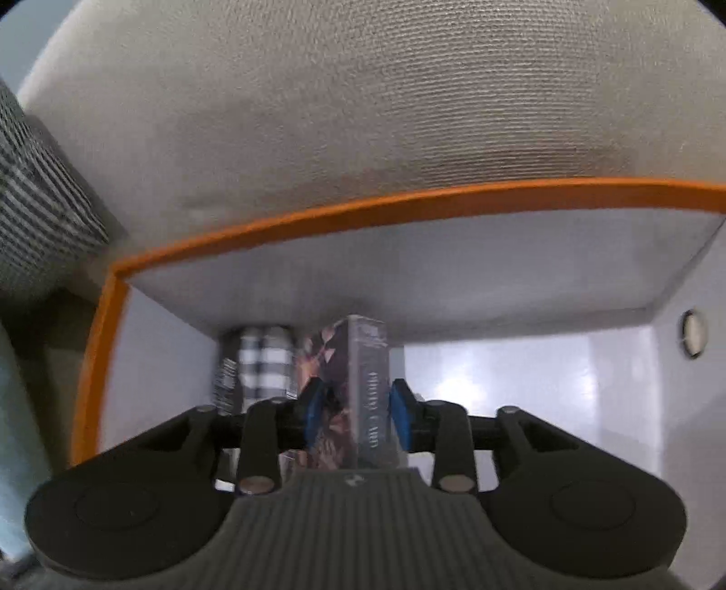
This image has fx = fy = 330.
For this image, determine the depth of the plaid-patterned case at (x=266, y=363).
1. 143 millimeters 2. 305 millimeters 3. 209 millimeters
3
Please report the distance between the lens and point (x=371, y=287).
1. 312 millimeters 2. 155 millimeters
2
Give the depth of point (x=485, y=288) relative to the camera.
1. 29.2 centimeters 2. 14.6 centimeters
2
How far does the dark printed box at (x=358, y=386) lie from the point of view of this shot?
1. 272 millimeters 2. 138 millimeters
2
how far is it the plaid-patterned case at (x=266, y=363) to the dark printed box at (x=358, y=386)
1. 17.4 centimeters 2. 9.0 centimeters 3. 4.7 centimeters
2
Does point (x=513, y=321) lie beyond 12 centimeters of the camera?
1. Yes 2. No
1
